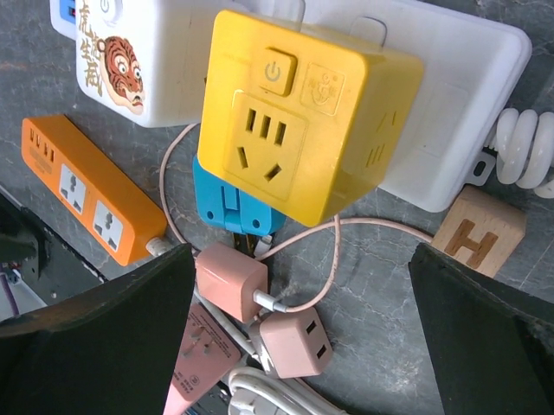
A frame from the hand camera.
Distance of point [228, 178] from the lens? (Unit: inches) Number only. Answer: 5.7
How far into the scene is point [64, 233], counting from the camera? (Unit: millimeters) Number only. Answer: 427
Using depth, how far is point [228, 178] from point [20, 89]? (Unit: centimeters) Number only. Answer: 36.2
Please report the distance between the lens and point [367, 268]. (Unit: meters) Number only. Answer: 0.221
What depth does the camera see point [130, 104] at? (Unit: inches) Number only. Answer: 6.5
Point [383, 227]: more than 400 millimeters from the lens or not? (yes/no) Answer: No
